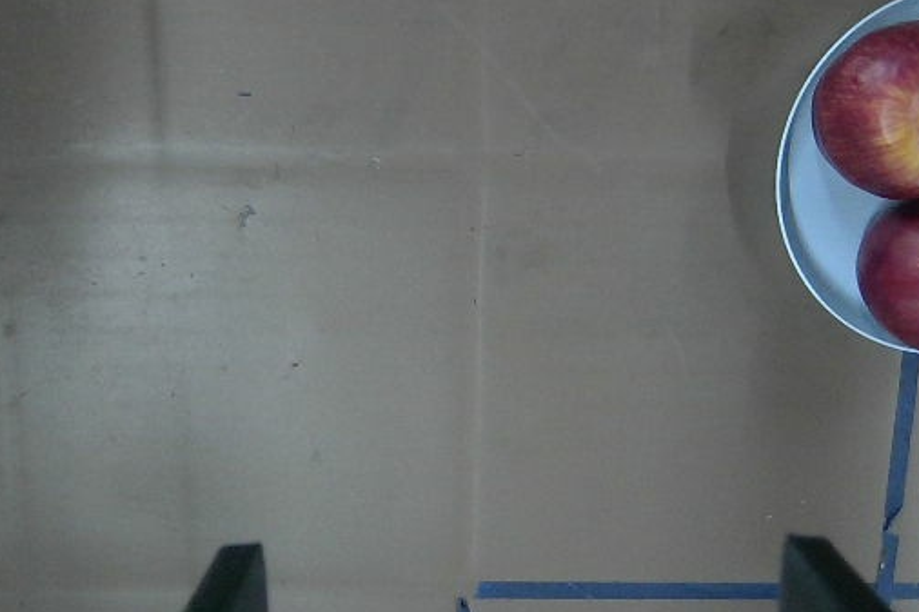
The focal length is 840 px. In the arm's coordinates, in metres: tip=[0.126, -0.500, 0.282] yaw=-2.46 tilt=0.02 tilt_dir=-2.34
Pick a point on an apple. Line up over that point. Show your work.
Apple: pixel (914, 102)
Going straight down, the gripper lands at: (471, 315)
Gap right in the image ~ 0.187 m
Gap up in the image ~ 0.100 m
Image right, in the arm's axes = (cos(yaw), sin(yaw)) = (cos(-2.46), sin(-2.46)) = (-0.777, -0.630)
Image up, in the arm's axes = (-sin(yaw), cos(yaw)) = (0.630, -0.777)
Move = gap right * image right + gap up * image up = 0.187 * (-0.777, -0.630) + 0.100 * (0.630, -0.777) = (-0.082, -0.196) m
New position = tip + move = (0.126, -0.500) + (-0.082, -0.196) = (0.044, -0.696) m
Distance to move = sqrt((-0.082)**2 + (-0.196)**2) = 0.212 m
Lined up to begin with (within 0.02 m)? 0.212 >= 0.02, so no
